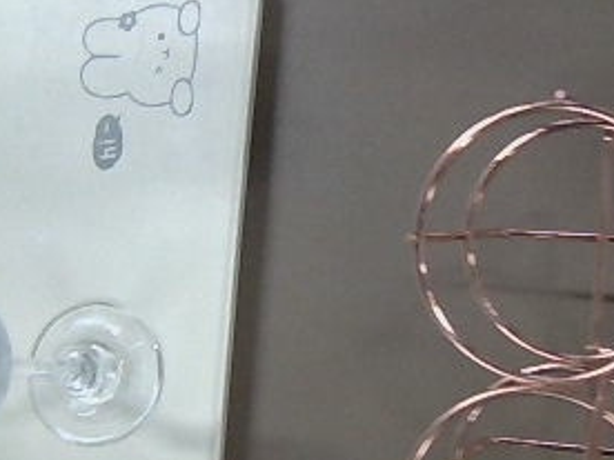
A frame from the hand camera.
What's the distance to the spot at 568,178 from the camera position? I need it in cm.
46.7 centimeters

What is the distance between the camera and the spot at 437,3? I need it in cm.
50.1 centimeters

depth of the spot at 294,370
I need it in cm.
49.3 centimeters

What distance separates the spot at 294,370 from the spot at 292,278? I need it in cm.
4.4 centimeters

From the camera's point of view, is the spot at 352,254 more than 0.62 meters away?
Nope

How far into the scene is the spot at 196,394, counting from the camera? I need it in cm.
50.5 centimeters

